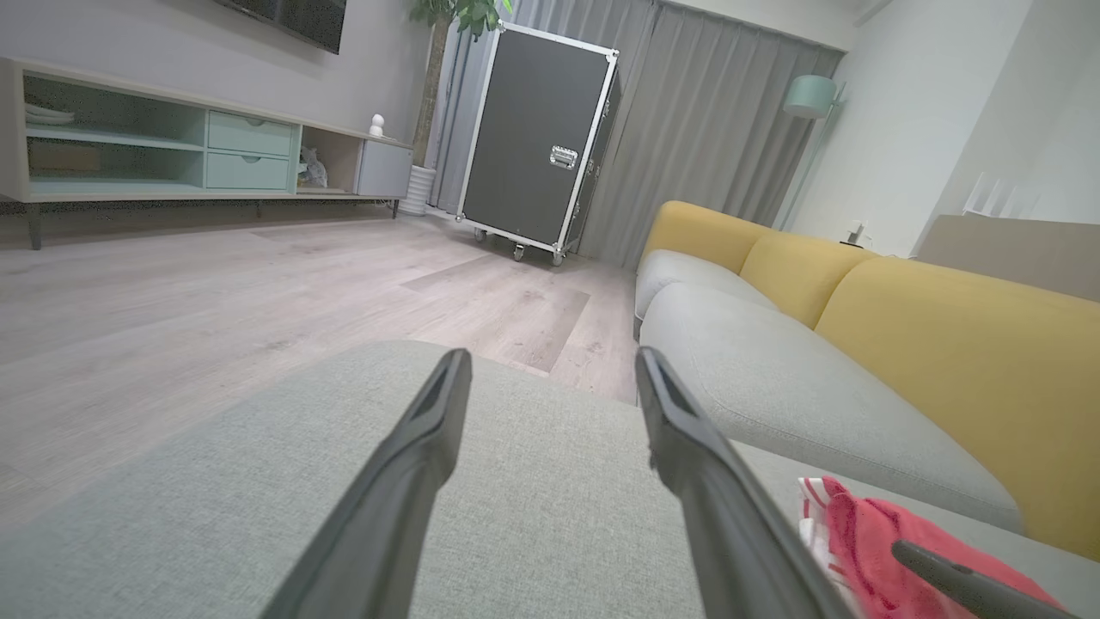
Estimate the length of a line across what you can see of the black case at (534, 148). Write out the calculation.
Physical size ≈ 117.9 cm
Opposite edges: (510, 241), (564, 37)
Size in the image = √((564 − 510)² + (241 − 37)²) = 211 px
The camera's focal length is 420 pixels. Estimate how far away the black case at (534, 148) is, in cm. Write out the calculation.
Distance = focal length × physical size / size in the image = 420 × 117.9 / 211 = 234.7 cm
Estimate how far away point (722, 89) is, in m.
3.221
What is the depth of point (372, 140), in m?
2.344
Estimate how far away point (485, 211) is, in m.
2.666
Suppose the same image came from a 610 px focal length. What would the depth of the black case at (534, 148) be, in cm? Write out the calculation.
Distance = focal length × physical size / size in the image = 610 × 117.9 / 211 = 340.8 cm
